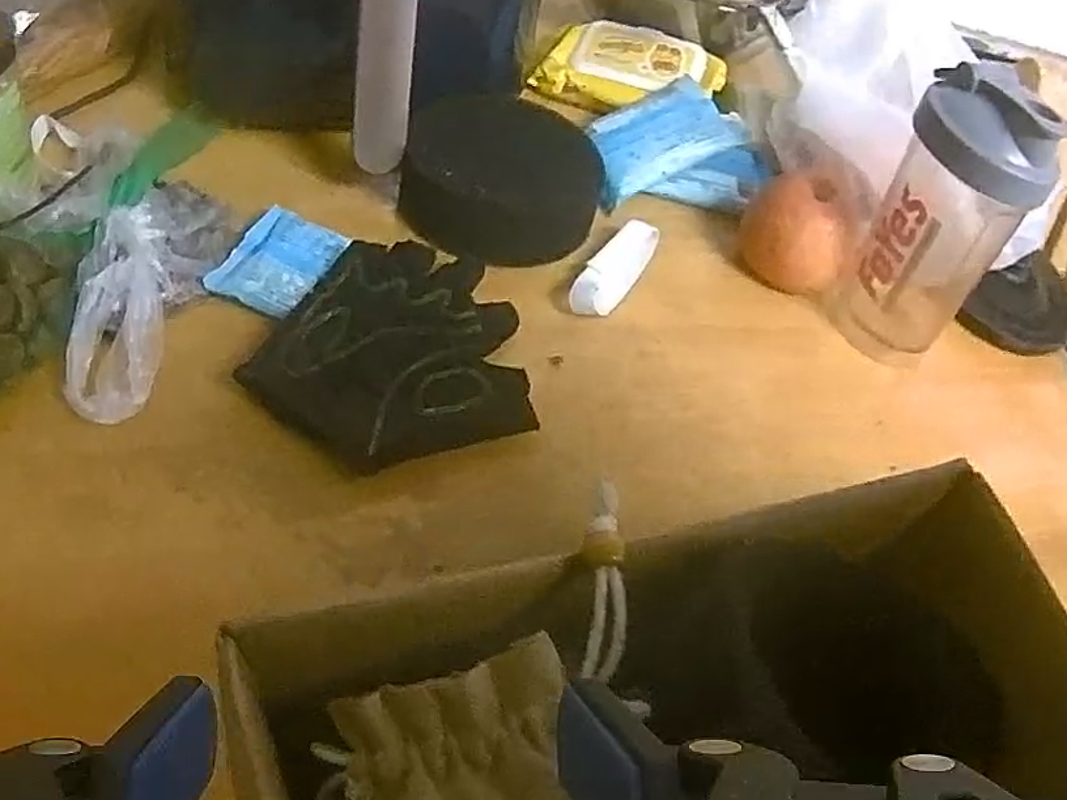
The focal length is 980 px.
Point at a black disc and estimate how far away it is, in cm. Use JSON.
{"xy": [502, 195], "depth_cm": 54.2}
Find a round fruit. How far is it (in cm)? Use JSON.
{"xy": [789, 234], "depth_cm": 55.2}
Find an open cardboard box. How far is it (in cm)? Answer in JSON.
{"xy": [1029, 638], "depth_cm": 27.5}
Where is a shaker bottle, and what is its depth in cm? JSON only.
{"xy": [934, 209], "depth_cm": 46.6}
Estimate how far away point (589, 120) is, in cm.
66.8
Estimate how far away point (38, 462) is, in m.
0.461
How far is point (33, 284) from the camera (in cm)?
48.5
